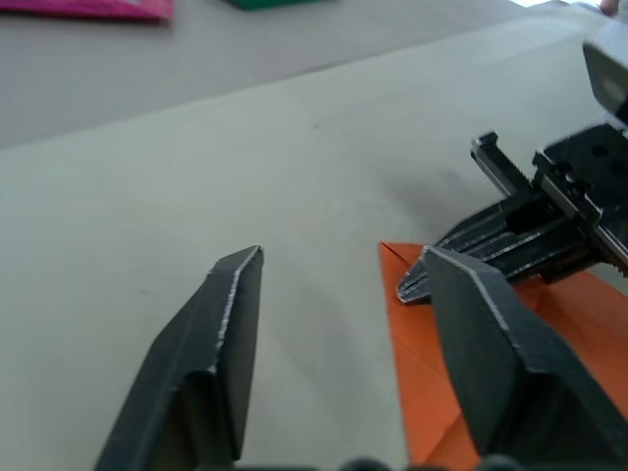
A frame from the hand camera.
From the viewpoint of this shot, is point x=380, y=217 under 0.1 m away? no
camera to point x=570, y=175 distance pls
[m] ~0.148 m
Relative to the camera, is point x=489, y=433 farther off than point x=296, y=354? no
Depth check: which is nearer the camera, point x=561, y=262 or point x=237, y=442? point x=237, y=442
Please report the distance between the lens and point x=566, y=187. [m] ~0.148 m
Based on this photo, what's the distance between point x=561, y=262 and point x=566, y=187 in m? ~0.031 m
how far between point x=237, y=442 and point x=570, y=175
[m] ~0.150 m
